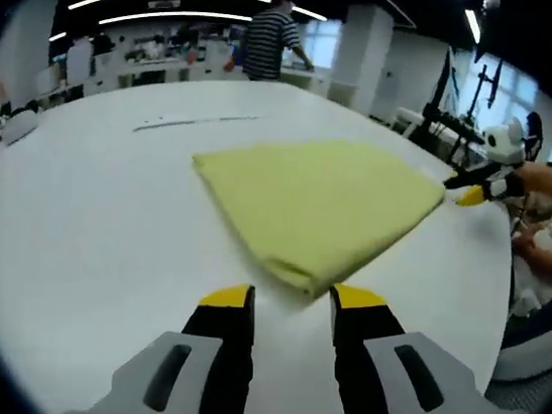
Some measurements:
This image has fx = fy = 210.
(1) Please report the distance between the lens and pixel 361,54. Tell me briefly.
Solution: Pixel 361,54 has a depth from the camera of 3.005 m.
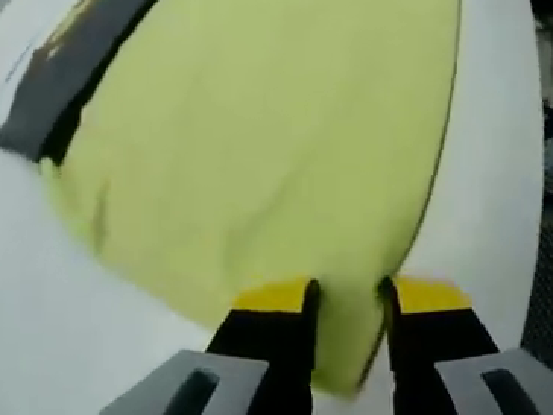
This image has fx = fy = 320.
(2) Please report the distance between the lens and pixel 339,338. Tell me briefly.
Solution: Pixel 339,338 has a depth from the camera of 0.128 m.
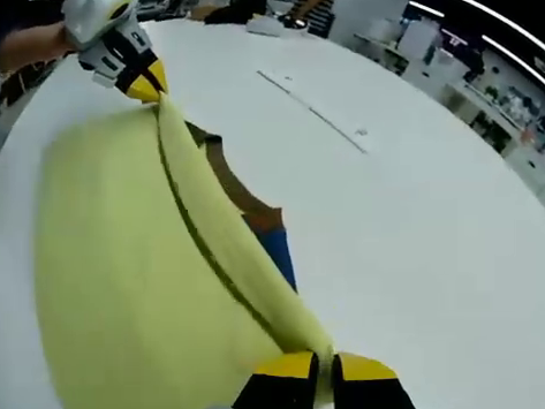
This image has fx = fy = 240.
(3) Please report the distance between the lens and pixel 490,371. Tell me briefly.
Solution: Pixel 490,371 has a depth from the camera of 0.103 m.
